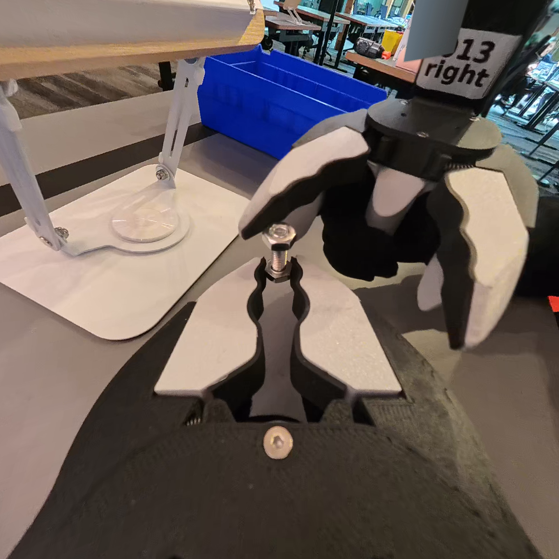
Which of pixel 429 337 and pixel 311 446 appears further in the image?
pixel 429 337

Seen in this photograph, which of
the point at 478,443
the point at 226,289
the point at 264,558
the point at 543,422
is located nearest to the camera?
the point at 264,558

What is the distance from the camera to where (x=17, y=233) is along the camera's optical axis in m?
0.217

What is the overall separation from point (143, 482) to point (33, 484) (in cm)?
15.7

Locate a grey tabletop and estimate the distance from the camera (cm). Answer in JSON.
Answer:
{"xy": [499, 393], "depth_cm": 21.5}

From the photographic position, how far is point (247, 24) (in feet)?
0.604

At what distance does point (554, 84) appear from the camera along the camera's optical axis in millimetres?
3750

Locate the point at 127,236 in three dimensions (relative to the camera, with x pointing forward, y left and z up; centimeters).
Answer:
(23.0, 14.9, 4.2)

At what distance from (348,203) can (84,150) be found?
1.225ft

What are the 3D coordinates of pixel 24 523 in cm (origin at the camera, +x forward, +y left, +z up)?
(12.0, 13.0, -12.4)

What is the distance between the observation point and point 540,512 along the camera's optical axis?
164 mm

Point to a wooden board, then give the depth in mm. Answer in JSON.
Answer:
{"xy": [121, 51], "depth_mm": 119}

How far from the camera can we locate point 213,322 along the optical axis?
8.3cm

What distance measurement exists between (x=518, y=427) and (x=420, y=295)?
0.176 m

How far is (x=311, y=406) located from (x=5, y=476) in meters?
0.182

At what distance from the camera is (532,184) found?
10.7cm

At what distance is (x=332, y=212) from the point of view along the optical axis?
16.5cm

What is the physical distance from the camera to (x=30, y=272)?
7.75 inches

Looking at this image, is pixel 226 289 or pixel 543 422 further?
pixel 543 422

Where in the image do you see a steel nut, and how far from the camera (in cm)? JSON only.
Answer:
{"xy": [276, 274], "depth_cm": 12.0}
